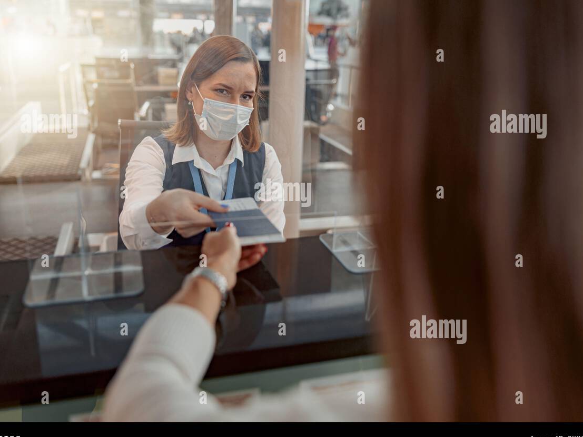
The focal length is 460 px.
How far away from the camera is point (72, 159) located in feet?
3.95

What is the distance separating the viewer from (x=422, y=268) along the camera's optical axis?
1.81 feet

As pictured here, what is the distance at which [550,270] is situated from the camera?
0.57 meters

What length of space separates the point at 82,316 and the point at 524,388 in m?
0.93

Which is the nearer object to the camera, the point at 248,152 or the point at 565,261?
the point at 565,261

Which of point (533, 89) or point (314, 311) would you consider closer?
point (533, 89)

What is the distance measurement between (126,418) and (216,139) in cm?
81

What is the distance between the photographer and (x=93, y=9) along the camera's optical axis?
1086 mm

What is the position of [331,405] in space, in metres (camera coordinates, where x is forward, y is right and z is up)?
(0.65, 0.06, -0.26)

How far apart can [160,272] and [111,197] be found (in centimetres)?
24

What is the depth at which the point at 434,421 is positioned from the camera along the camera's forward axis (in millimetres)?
574

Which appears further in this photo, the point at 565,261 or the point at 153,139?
the point at 153,139

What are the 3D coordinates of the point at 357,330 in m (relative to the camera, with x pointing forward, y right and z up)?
(1.12, 0.16, -0.27)

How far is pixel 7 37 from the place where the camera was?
1.12 metres

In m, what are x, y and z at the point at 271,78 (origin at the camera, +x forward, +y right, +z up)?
(1.34, -0.06, 0.41)

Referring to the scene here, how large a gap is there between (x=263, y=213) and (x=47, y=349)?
600 mm

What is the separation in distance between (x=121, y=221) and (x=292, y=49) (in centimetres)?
70

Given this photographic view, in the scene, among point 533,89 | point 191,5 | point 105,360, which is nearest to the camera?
point 533,89

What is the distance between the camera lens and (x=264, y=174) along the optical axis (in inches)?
50.6

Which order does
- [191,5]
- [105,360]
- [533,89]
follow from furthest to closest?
1. [191,5]
2. [105,360]
3. [533,89]

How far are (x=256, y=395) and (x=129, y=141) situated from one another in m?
0.73

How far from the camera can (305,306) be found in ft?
3.80

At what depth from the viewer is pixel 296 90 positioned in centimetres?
143
